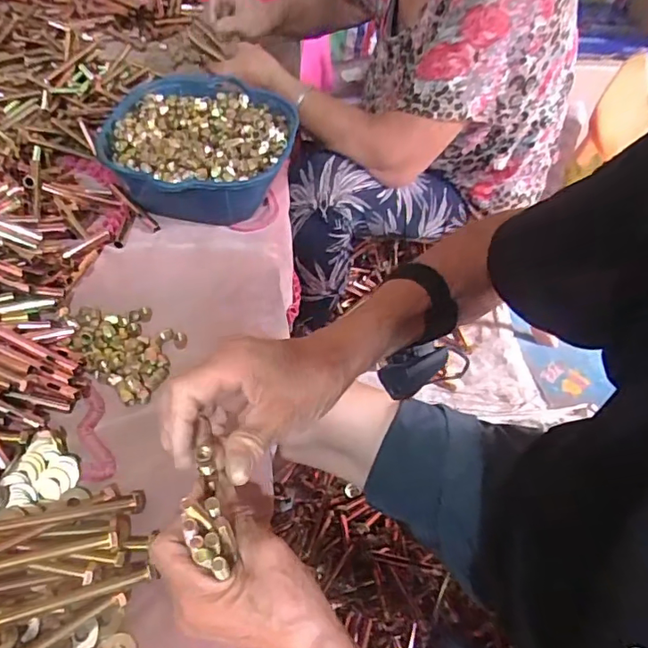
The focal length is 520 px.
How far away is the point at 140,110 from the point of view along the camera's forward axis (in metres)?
0.651

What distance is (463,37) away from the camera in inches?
26.00

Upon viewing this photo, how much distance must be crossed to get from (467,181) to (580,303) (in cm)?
47.8

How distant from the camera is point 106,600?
0.334 metres

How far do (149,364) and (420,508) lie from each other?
34.0cm

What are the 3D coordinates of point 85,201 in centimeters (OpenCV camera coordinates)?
(-28.9, -14.6, 60.8)

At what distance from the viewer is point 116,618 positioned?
338 millimetres

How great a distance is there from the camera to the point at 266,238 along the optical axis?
63.7 centimetres

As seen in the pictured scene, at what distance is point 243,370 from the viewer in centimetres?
32.5

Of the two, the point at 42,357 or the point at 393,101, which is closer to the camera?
the point at 42,357

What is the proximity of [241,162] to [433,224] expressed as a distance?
1.289 feet

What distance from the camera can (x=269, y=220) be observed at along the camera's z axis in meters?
0.659

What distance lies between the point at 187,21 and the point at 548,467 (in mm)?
968

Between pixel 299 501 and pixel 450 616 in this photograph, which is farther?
pixel 299 501

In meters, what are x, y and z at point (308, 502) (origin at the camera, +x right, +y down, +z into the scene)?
(-0.027, 0.293, 0.822)

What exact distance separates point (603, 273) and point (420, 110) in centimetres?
35.7

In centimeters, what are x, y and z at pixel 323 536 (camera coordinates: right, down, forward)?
(-0.3, 30.4, 71.5)

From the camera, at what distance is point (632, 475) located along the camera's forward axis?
525mm

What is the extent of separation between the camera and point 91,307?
0.517 metres

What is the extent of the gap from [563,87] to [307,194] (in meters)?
0.395

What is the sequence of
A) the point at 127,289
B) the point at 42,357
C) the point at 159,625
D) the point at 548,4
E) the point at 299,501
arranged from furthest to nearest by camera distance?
the point at 299,501 → the point at 548,4 → the point at 127,289 → the point at 42,357 → the point at 159,625

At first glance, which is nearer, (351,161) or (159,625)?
(159,625)

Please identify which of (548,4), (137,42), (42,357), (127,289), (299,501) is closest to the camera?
(42,357)
